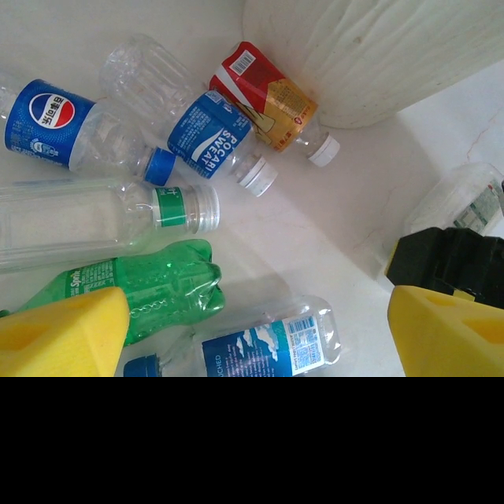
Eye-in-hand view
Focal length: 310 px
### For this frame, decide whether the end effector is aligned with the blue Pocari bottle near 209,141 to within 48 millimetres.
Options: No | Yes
Yes

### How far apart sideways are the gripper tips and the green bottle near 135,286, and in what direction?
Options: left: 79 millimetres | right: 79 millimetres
left: 79 millimetres

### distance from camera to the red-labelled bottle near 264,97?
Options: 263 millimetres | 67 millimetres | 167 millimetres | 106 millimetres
263 millimetres

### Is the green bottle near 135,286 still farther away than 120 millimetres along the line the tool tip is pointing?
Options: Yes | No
No

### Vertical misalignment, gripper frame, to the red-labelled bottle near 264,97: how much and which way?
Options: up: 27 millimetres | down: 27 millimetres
up: 27 millimetres

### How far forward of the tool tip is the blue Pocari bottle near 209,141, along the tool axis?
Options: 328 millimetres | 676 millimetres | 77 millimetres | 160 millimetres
160 millimetres

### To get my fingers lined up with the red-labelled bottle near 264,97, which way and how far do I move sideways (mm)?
Right: 7 millimetres

